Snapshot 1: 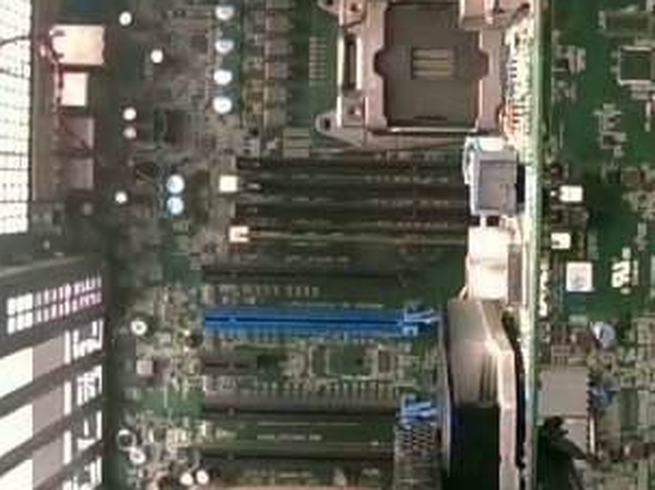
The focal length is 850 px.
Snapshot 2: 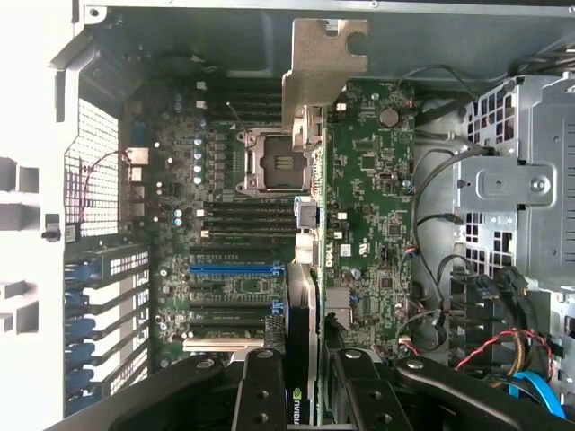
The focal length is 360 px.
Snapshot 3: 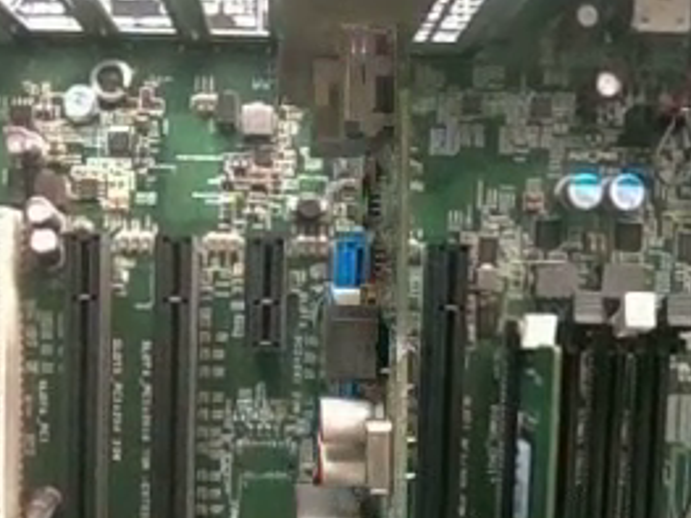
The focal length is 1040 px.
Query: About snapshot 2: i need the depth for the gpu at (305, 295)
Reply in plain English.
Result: Measured from the camera, the gpu at (305, 295) is 14 centimeters away.
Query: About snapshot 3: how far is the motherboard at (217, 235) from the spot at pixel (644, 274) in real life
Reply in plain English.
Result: The distance separating the spot at pixel (644, 274) and the motherboard at (217, 235) is roughly 10 centimeters.
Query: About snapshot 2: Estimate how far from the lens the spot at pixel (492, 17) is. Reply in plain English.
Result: The camera is separated from the spot at pixel (492, 17) by 25 centimeters.
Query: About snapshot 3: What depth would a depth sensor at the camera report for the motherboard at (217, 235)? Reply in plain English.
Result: By my estimate, the motherboard at (217, 235) is 24 centimeters from the camera.
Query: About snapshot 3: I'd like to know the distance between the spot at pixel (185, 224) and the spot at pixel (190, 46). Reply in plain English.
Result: The estimated distance from the spot at pixel (190, 46) to the spot at pixel (185, 224) is 4 centimeters.
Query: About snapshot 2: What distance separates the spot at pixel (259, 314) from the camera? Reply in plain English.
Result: The spot at pixel (259, 314) appears at a camera distance of 39 centimeters.
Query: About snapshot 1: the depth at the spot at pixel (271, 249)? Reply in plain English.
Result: The distance between the lens and the spot at pixel (271, 249) is 39 centimeters.
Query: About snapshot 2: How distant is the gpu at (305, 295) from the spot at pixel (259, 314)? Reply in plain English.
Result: Taking depth into account, the spot at pixel (259, 314) and the gpu at (305, 295) are 26 centimeters apart.
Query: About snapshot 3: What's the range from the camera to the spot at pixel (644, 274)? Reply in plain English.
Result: Measured from the camera, the spot at pixel (644, 274) is 24 centimeters away.
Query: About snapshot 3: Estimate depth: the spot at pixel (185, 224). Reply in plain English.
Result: In camera coordinates, the spot at pixel (185, 224) has a depth of 24 centimeters.
